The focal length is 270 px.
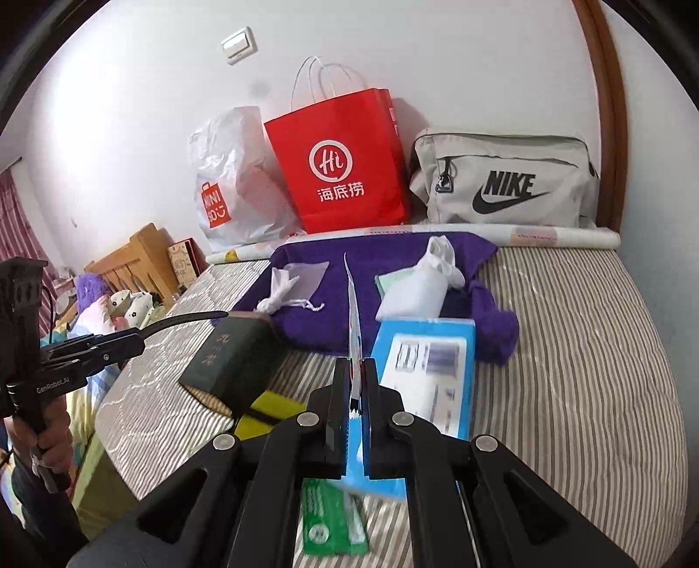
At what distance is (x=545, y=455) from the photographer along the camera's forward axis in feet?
0.520

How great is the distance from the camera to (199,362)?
263mm

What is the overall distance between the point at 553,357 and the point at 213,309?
54.4 centimetres

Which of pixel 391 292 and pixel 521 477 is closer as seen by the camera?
pixel 521 477

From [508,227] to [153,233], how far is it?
3.752 ft

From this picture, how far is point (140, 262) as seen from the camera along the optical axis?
0.916 meters

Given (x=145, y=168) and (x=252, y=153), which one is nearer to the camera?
(x=252, y=153)

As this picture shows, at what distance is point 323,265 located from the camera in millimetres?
448

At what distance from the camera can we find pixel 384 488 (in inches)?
5.44

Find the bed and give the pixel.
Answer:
(590, 350)

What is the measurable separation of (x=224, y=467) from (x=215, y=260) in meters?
0.656

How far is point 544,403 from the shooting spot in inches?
7.71

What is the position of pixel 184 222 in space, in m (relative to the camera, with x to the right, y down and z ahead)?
(-0.622, -0.273, 0.807)

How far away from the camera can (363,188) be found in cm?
47.6

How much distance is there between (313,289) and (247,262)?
0.851 ft

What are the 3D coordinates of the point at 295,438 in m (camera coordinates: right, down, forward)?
(-0.016, 0.038, 0.065)

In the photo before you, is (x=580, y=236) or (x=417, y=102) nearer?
(x=580, y=236)

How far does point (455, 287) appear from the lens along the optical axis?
298mm
